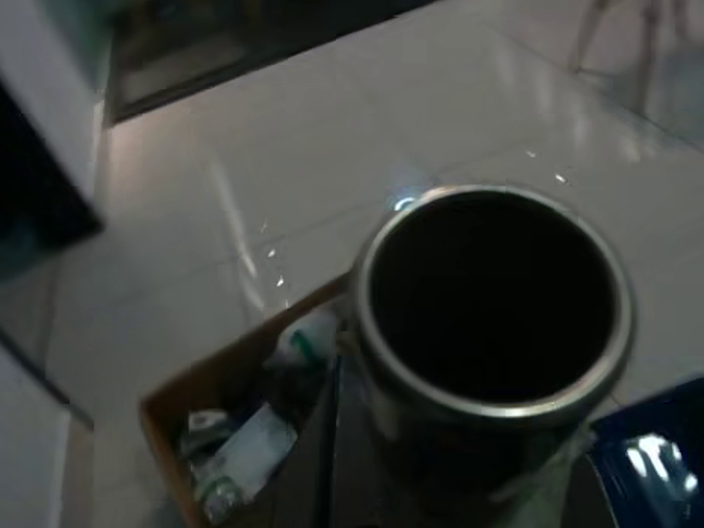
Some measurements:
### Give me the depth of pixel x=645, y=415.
Depth: 0.769 m.

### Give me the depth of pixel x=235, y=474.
Depth: 0.931 m.

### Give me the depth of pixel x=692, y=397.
Depth: 0.735 m.

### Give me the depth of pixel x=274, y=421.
Depth: 0.958 m.

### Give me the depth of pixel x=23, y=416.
Depth: 1.049 m.

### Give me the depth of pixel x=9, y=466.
Depth: 0.963 m.

